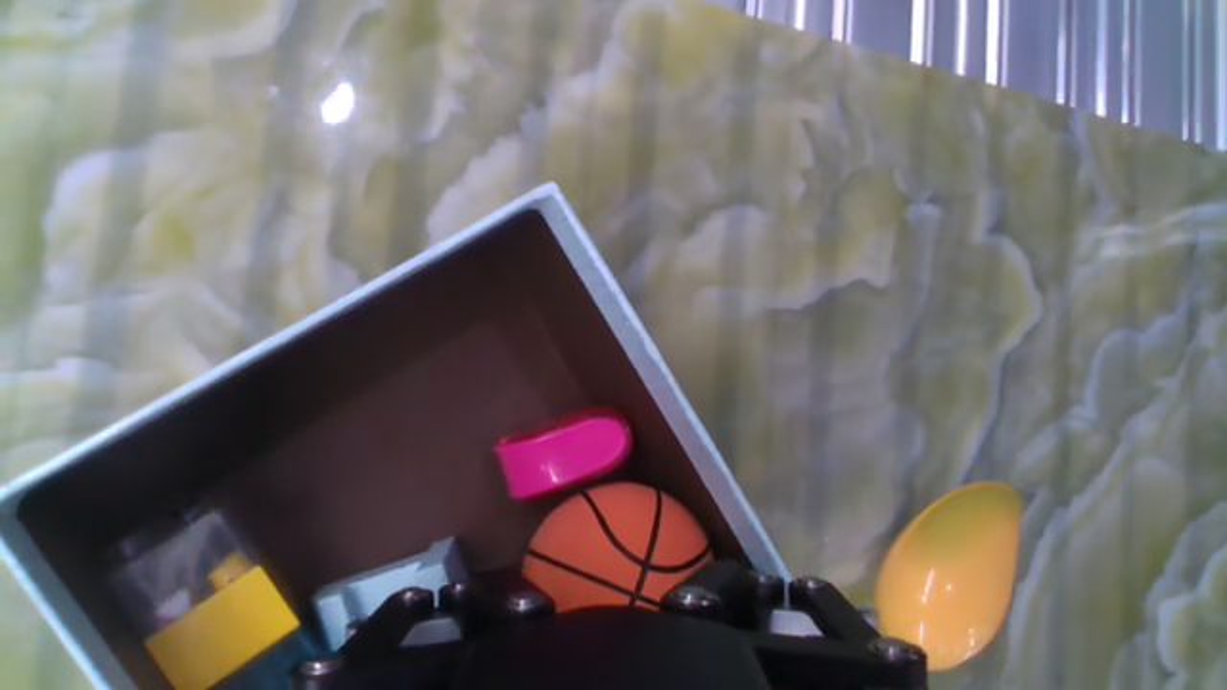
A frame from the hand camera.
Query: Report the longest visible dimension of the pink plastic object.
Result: 0.039 m
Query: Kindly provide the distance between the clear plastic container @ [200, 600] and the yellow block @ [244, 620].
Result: 0.012 m
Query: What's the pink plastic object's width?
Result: 0.019 m
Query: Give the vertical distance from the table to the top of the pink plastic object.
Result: 0.039 m
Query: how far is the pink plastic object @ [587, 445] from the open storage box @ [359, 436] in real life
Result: 0.070 m
